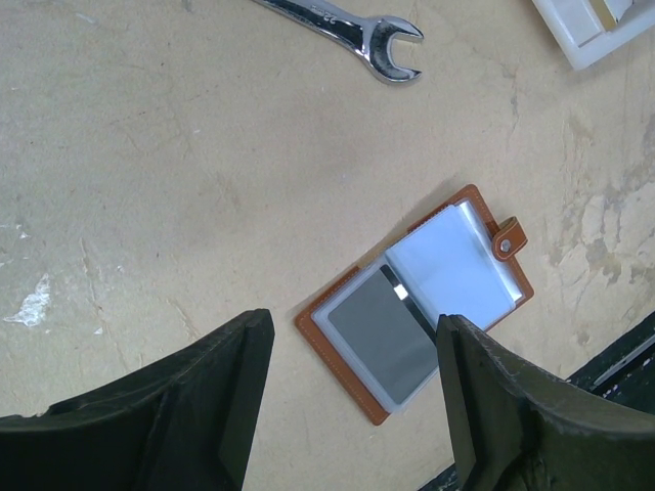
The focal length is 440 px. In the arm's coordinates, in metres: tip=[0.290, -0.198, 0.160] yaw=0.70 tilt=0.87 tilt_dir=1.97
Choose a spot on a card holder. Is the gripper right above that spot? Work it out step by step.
Card holder: at (372, 343)
Where the gripper would land: (288, 280)
Offset right in the image ≈ 0.054 m
Offset up in the image ≈ -0.043 m
Image right, in the arm's axes = (cos(yaw), sin(yaw)) = (cos(0.70), sin(0.70)) = (0.765, 0.644)
Image up, in the arm's axes = (-sin(yaw), cos(yaw)) = (-0.644, 0.765)
Move = offset right * image right + offset up * image up = 0.054 * (0.765, 0.644) + (-0.043) * (-0.644, 0.765) = (0.069, 0.002) m
New position = tip + move = (0.290, -0.198) + (0.069, 0.002) = (0.359, -0.196) m
Distance to move = sqrt(0.069^2 + 0.002^2) = 0.069 m
Lined up (within 0.02 m)? 0.069 >= 0.02, so no
